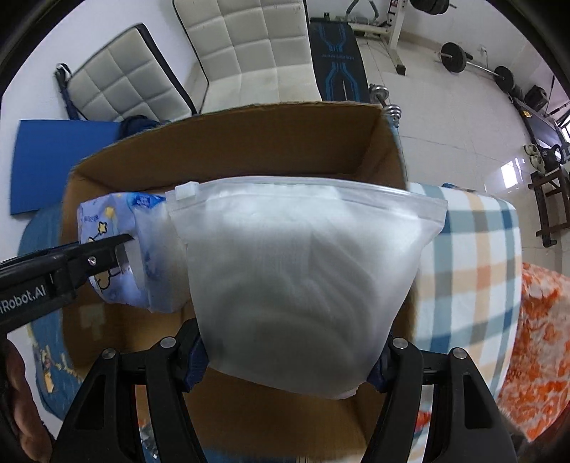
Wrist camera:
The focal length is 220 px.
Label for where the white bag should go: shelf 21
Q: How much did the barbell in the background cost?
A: The photo can't tell me that.
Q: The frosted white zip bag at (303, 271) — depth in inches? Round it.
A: I'd say 3 inches.
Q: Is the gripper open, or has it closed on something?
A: It is closed around a whitish plastic bag.
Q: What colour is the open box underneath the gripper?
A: Brown.
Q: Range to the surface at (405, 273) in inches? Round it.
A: The camera is 3 inches from the surface at (405, 273).
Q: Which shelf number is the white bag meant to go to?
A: Shelf 21.
